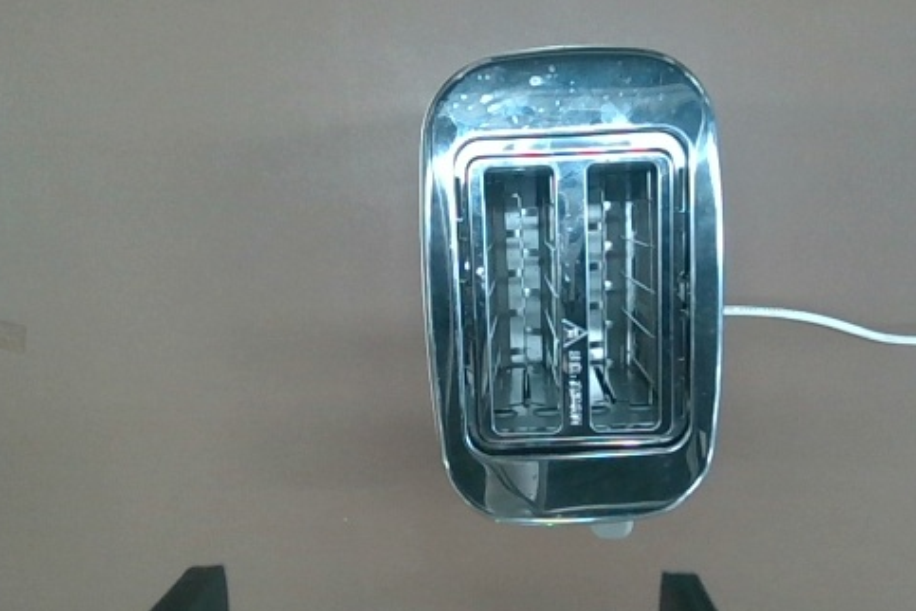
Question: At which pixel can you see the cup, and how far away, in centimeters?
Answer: not in frame

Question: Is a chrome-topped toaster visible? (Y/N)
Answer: Y

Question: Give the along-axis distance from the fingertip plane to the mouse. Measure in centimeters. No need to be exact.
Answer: no mouse in this image

